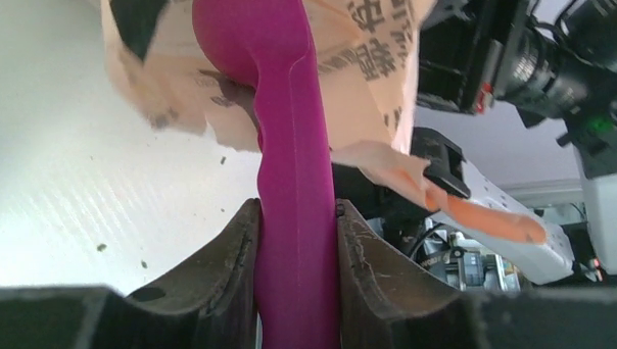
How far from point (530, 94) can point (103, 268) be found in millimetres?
305

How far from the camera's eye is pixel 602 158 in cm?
35.5

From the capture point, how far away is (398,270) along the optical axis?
0.087 m

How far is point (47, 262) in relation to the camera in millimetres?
169

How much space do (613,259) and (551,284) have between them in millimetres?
73

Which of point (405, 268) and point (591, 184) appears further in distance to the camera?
point (591, 184)

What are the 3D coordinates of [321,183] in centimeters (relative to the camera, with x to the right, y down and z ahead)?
(0.4, 0.2, 12.5)

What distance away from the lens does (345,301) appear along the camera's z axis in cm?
9.9

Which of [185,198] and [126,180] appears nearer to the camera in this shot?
[126,180]

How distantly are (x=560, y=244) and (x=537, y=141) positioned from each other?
0.282 metres

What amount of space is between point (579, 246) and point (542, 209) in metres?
0.277

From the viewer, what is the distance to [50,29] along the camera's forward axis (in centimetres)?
17.9

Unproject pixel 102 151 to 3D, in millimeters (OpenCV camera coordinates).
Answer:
(-95, -11, 201)

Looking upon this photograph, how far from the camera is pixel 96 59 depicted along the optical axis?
20.2 cm

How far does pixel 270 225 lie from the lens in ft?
0.388

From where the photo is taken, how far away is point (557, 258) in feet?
1.635

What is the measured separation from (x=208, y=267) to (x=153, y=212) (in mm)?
155

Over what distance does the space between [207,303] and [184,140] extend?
0.210m

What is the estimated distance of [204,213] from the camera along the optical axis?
278 mm

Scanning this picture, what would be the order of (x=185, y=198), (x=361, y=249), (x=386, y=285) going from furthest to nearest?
(x=185, y=198), (x=361, y=249), (x=386, y=285)

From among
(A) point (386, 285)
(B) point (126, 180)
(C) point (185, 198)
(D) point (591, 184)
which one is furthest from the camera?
(D) point (591, 184)

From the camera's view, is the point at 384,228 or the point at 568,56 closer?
the point at 568,56

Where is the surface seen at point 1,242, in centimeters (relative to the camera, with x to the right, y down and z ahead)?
(-10.8, 2.4, 15.3)
